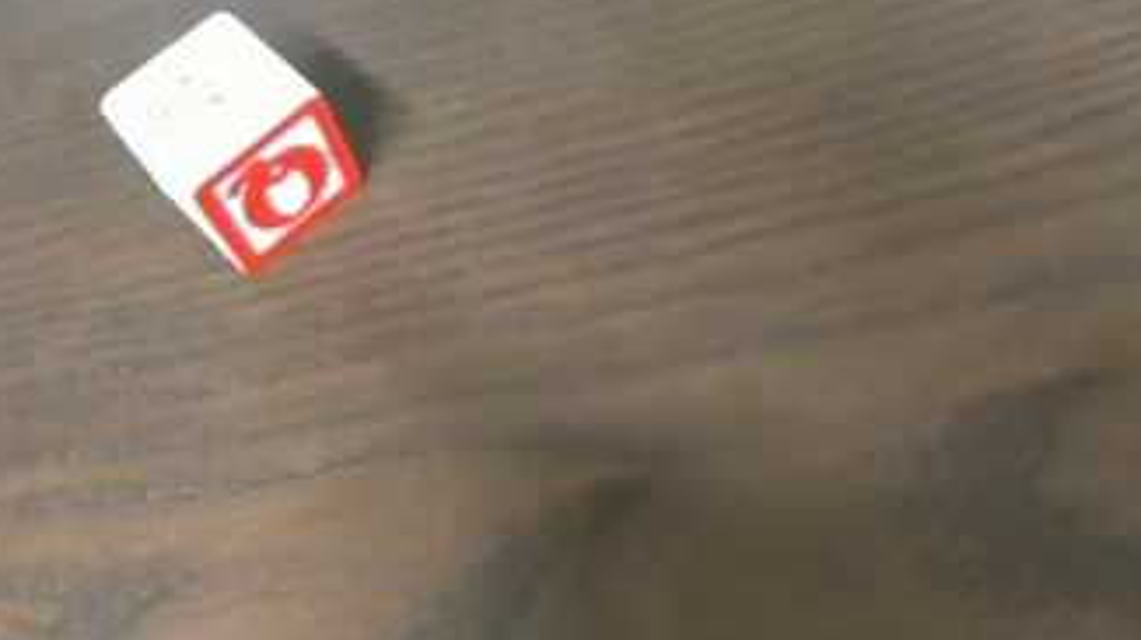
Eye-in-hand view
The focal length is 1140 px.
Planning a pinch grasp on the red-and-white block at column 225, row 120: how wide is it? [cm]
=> About 4.1 centimeters.
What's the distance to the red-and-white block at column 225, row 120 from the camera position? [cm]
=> About 19.9 centimeters.
